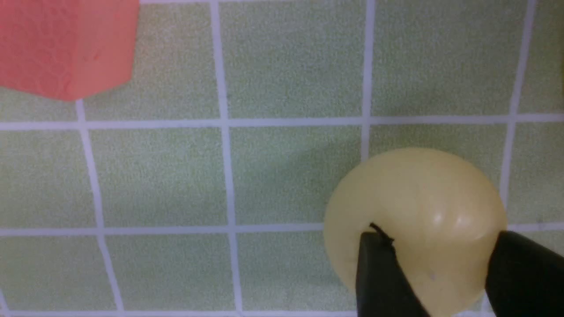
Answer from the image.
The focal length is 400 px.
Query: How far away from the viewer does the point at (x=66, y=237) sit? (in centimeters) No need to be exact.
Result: About 15 cm
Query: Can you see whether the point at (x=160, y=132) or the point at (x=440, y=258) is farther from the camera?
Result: The point at (x=160, y=132)
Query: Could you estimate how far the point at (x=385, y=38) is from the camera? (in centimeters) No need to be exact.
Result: About 13 cm
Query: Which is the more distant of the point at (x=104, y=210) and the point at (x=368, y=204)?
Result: The point at (x=104, y=210)
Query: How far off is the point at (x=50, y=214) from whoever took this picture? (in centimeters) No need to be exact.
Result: About 15 cm
